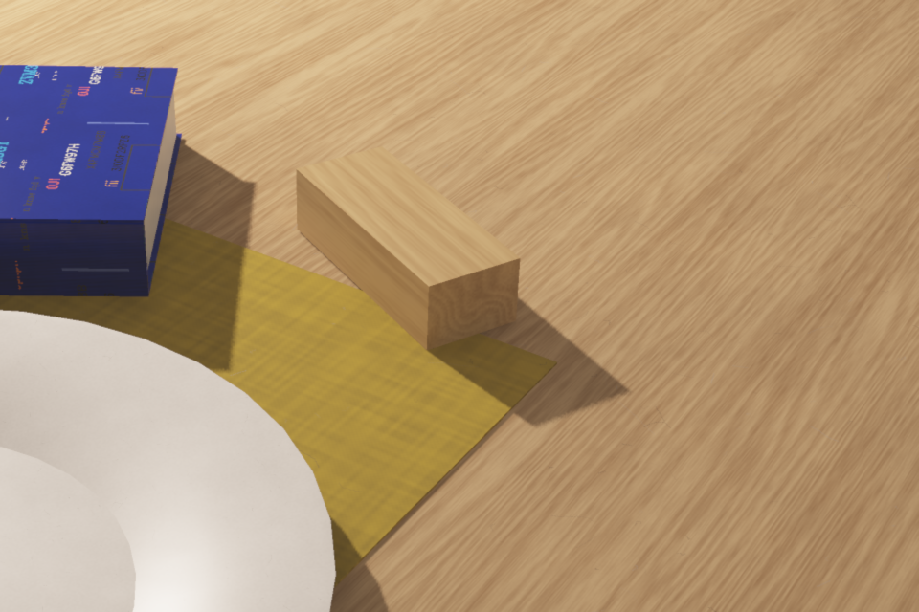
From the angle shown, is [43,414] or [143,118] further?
[143,118]

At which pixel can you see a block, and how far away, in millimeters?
(408, 247), 548 millimeters

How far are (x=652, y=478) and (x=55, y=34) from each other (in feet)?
1.243

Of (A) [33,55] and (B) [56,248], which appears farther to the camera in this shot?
(A) [33,55]

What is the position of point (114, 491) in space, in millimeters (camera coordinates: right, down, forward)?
(-97, 52, 469)

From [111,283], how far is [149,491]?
0.375 feet

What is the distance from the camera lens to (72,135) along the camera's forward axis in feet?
1.950

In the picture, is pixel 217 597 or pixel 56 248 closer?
pixel 217 597

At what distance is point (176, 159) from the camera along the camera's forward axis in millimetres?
641

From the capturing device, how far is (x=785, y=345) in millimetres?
554

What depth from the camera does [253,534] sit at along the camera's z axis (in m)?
0.445

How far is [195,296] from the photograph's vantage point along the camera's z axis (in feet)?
1.848

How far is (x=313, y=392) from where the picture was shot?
0.520 metres

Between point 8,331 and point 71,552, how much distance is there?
96 millimetres

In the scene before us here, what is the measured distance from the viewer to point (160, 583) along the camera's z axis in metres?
0.437

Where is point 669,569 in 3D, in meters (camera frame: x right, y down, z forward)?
(0.058, 0.072, 0.459)

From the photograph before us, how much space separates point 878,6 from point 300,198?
34.5cm

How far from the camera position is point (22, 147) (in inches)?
23.04
